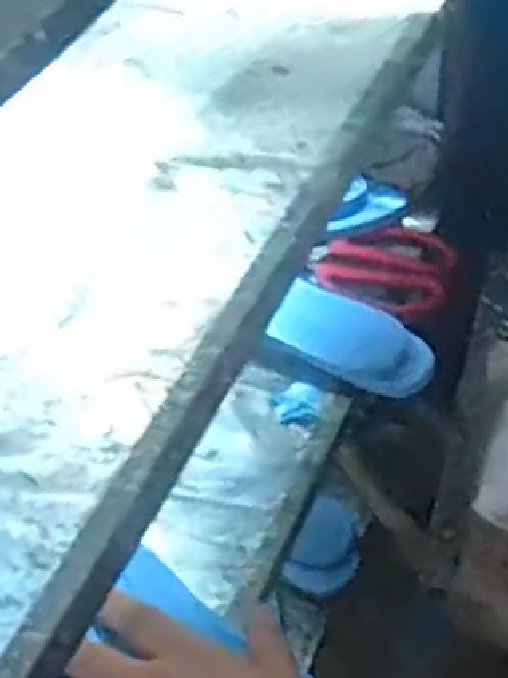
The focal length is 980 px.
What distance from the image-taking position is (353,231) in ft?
2.453

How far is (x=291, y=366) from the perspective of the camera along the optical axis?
0.669 metres

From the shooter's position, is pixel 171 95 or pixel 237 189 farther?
pixel 171 95

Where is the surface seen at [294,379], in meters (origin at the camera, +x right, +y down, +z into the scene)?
(0.028, 0.028, 0.665)

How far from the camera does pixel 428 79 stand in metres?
0.812

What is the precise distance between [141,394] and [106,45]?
285 mm

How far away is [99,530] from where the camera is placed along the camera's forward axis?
0.361 m

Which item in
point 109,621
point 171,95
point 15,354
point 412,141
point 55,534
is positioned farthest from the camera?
point 412,141

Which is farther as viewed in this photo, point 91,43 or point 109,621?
point 91,43

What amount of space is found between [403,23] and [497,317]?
21.1 centimetres

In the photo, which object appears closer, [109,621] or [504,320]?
[109,621]

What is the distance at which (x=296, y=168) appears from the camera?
50.8cm

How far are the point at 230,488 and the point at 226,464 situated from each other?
0.76 inches

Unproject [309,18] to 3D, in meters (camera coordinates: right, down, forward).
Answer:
(0.036, -0.201, 0.629)

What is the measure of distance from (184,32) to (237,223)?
0.195 metres

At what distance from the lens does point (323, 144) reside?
0.519 metres

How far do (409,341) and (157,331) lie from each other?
10.36 inches

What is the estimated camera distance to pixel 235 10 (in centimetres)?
63.9

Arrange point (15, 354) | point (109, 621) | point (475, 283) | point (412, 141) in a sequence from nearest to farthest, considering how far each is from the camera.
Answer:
point (15, 354) → point (109, 621) → point (475, 283) → point (412, 141)

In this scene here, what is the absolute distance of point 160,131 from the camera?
0.555m

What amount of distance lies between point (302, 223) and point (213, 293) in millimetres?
64

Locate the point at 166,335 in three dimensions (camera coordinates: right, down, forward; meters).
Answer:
(-0.037, -0.001, 0.431)

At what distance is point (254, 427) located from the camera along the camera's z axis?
63.7 centimetres
